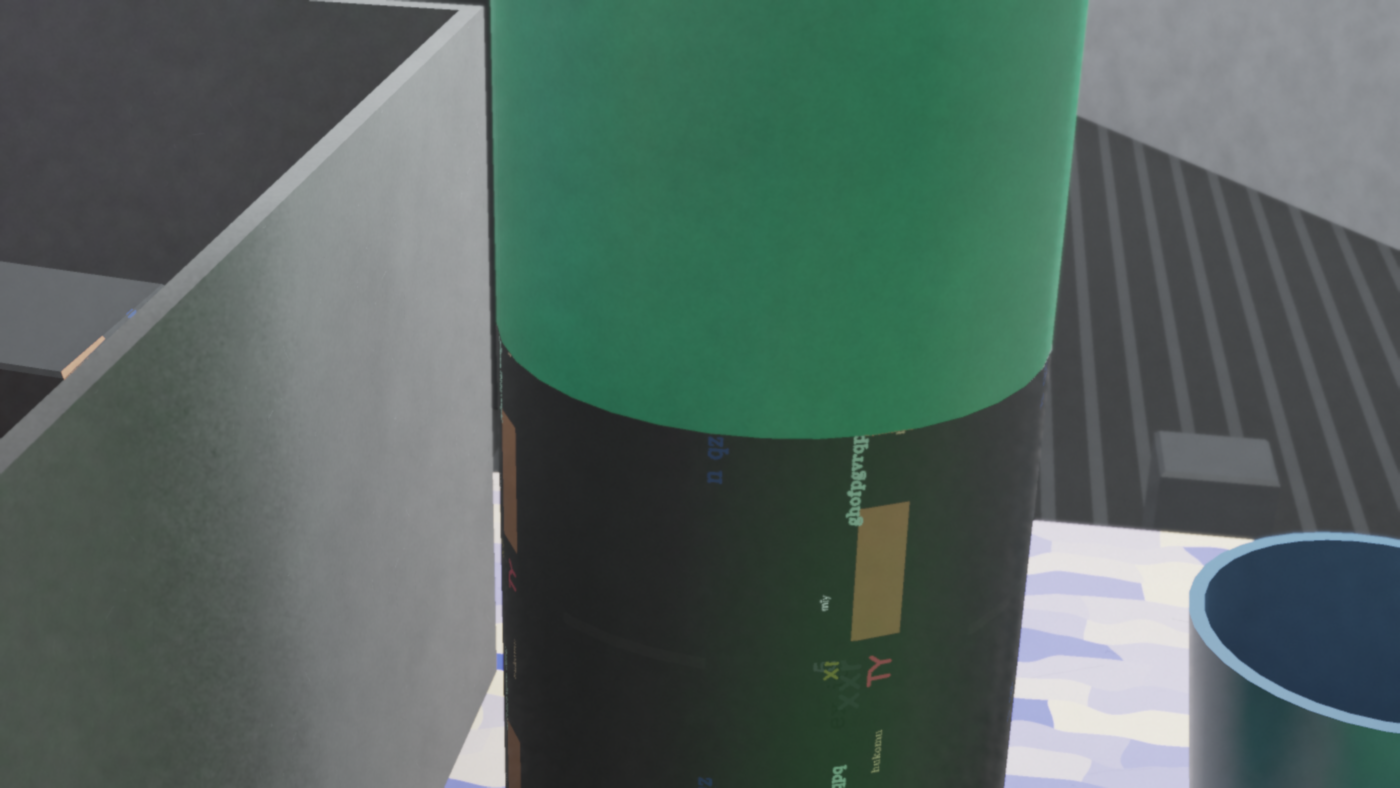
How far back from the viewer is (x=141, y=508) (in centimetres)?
27.6

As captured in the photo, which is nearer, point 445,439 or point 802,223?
point 802,223

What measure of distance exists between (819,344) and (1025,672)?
0.852 feet

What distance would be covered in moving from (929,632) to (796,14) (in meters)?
0.099

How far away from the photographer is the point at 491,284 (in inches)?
93.93

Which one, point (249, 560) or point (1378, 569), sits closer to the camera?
point (249, 560)

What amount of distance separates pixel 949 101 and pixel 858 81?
0.014 meters

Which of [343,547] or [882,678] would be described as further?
[343,547]

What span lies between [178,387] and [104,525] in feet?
0.092

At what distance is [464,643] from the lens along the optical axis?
0.471 metres

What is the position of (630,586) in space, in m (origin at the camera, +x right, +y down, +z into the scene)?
(-0.010, 0.029, 0.298)

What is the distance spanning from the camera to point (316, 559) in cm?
35.5

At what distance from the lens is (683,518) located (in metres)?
0.290

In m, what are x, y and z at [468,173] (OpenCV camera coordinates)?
(-0.050, -0.048, 0.437)

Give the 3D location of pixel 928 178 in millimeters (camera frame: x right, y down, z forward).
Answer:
(31, -29, 270)

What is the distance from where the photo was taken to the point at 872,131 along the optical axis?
0.866 ft

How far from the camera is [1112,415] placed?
2.488 m

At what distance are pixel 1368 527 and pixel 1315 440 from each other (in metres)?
0.219

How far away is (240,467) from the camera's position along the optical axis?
0.313 m

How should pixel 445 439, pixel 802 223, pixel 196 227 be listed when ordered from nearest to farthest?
pixel 802 223, pixel 445 439, pixel 196 227

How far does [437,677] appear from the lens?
448 millimetres

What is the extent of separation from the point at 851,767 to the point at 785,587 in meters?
0.034

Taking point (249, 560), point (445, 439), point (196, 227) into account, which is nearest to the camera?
point (249, 560)
